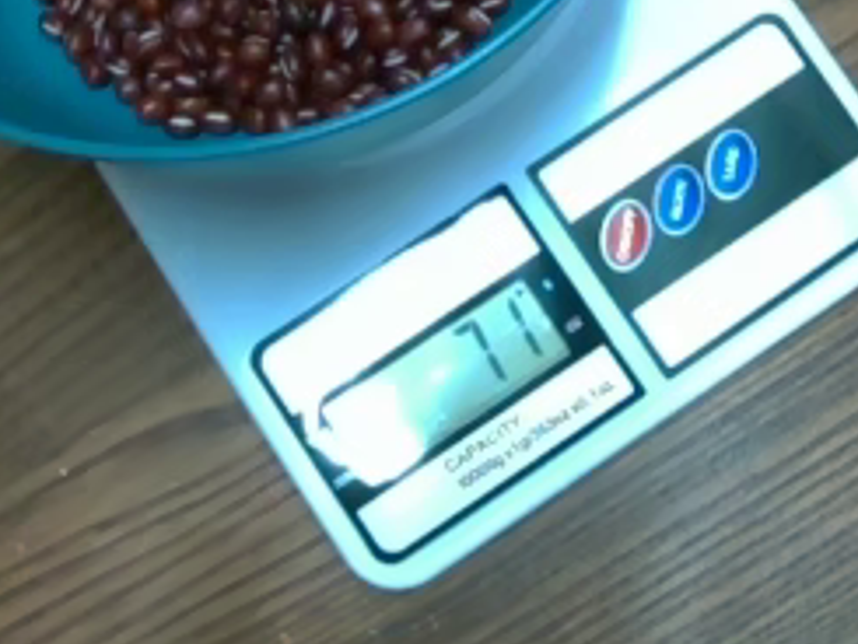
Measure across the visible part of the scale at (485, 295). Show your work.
Actual span ≈ 15.1 cm
Edge pixels: (239, 390), (808, 25)
Apparent span = √((808 − 239)² + (390 − 25)²) = 676 px
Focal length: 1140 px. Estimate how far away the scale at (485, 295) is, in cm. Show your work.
Distance from the camera = focal length × actual span / apparent span = 1140 × 15.1 / 676 = 25.5 cm
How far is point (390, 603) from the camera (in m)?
0.256
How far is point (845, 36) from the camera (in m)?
0.279
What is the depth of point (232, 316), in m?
0.249
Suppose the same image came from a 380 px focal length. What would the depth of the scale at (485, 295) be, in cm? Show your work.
Distance from the camera = focal length × actual span / apparent span = 380 × 15.1 / 676 = 8.5 cm
